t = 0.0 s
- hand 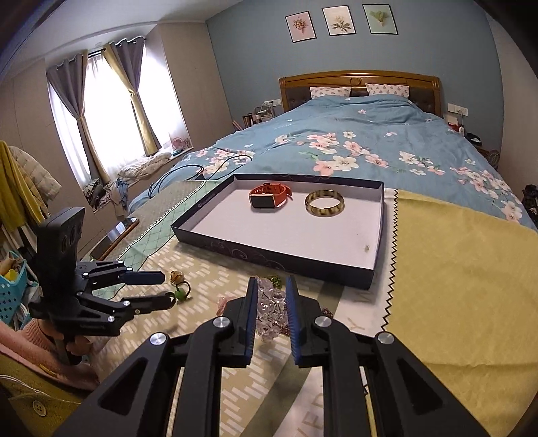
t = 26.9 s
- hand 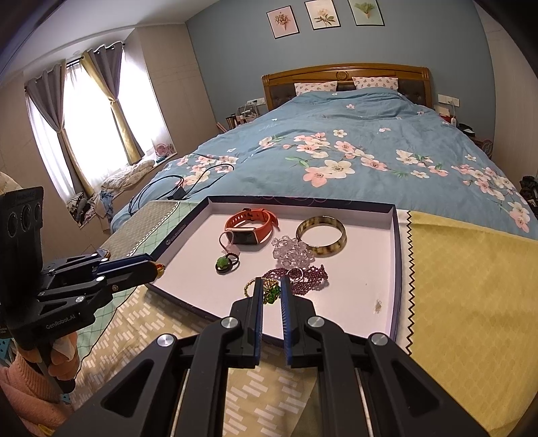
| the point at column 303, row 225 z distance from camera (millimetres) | 268 |
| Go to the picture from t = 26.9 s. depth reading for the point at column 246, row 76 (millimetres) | 1998 |
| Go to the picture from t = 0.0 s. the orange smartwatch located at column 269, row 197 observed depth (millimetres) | 329 |
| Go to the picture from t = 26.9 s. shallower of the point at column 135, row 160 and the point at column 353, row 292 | point at column 353, row 292 |
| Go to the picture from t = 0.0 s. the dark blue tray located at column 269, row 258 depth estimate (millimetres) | 229 |
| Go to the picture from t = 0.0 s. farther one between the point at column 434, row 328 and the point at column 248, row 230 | point at column 248, row 230 |
